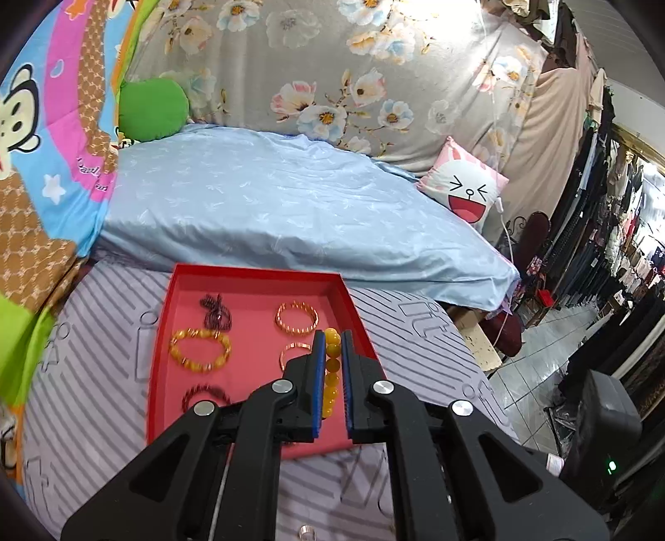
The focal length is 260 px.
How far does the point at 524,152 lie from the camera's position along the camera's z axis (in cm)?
97.0

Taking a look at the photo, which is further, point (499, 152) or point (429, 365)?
point (499, 152)

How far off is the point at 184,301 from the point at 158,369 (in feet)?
0.406

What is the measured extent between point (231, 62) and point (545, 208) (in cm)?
178.1

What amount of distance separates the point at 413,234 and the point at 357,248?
8.72 inches

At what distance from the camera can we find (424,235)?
0.677 metres

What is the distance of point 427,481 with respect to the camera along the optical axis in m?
0.039

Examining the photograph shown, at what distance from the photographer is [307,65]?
0.801m

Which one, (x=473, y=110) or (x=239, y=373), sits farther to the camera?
(x=473, y=110)

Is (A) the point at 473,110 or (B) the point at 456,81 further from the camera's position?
(A) the point at 473,110

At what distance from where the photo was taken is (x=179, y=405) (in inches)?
7.98

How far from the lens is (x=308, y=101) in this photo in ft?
3.067

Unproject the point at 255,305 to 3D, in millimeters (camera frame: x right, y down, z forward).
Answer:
(-108, 49, 346)

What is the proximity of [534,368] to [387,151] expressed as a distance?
209.3cm

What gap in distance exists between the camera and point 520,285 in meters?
1.215

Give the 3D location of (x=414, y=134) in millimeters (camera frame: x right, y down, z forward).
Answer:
(405, -670, 1091)

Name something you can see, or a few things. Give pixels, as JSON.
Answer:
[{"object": "yellow bead bracelet", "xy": [331, 371]}, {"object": "amber bracelet", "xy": [200, 349]}]

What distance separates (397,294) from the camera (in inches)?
18.64
